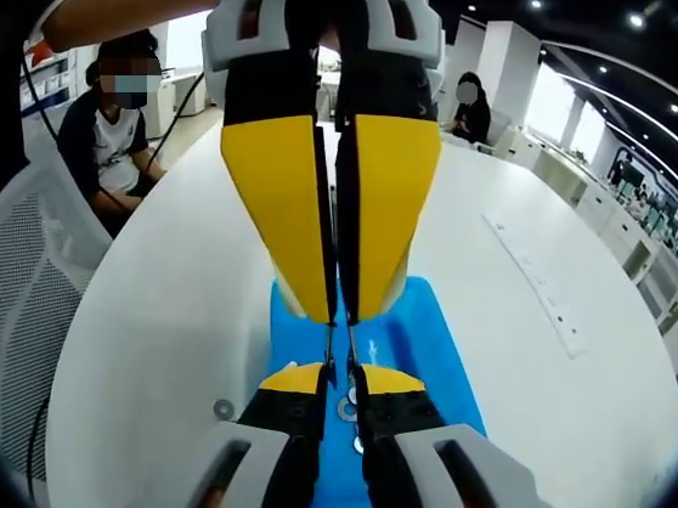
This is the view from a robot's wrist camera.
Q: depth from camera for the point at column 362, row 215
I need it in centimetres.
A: 5.4 cm
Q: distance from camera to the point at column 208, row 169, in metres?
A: 0.393 m
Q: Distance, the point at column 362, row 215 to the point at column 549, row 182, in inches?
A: 128.2 in
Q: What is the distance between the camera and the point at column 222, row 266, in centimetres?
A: 24.4 cm
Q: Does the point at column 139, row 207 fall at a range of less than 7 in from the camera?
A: Nope
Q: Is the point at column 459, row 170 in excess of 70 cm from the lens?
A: Nope
